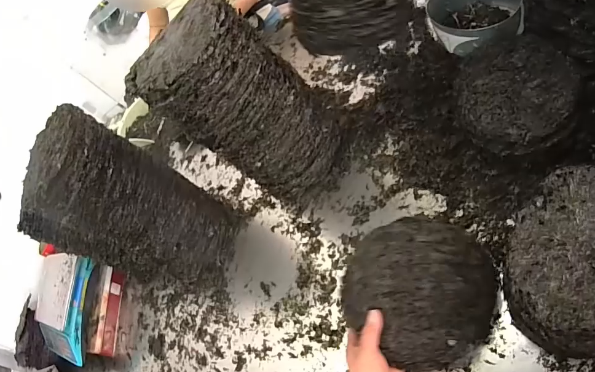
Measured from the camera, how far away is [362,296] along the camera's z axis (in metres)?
0.47

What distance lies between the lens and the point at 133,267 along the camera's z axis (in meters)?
0.91

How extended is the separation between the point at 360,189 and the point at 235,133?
0.800 feet

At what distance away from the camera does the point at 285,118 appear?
24.33 inches

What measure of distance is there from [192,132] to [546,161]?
553mm

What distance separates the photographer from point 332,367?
1.797ft

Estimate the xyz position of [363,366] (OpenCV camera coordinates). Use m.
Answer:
(0.072, 0.214, 0.410)

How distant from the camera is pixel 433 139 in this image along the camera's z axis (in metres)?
0.62

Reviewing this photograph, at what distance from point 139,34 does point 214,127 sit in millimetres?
1503

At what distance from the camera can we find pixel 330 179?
28.75 inches

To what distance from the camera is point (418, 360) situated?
41.0 centimetres

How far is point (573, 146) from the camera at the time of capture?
44.8cm

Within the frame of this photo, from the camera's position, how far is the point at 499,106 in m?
0.48

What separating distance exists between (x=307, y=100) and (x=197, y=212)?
33.1 centimetres

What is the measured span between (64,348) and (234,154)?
0.83m

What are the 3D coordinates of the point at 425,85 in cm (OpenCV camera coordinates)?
(23.6, -19.5, 67.2)

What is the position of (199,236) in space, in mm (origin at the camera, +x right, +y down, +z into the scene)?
(-206, 101, 772)
